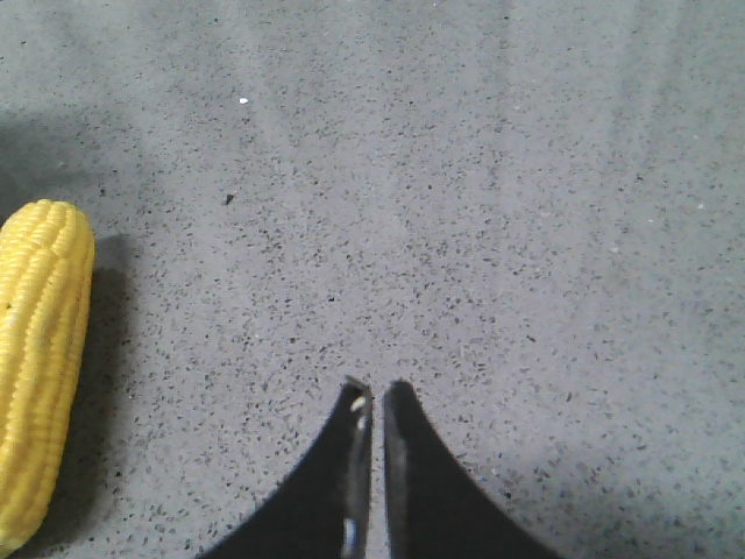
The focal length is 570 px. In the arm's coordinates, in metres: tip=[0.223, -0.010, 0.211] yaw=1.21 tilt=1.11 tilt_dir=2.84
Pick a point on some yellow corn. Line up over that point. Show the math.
Yellow corn: pixel (48, 245)
Spot straight below the gripper: below the image
Gap right in the image ≈ -0.151 m
Gap up in the image ≈ 0.127 m
Image right, in the arm's axes = (cos(yaw), sin(yaw)) = (cos(1.21), sin(1.21)) = (0.353, 0.936)
Image up, in the arm's axes = (-sin(yaw), cos(yaw)) = (-0.936, 0.353)
Move = gap right × image right + gap up × image up = -0.151 × (0.353, 0.936) + 0.127 × (-0.936, 0.353) = (-0.172, -0.097) m
New position = tip + move = (0.223, -0.010) + (-0.172, -0.097) = (0.051, -0.107) m
Distance to move = √((-0.172)² + (-0.097)²) = 0.197 m
Lined up before moving (within 0.02 m)? 0.197 ≥ 0.02, so no
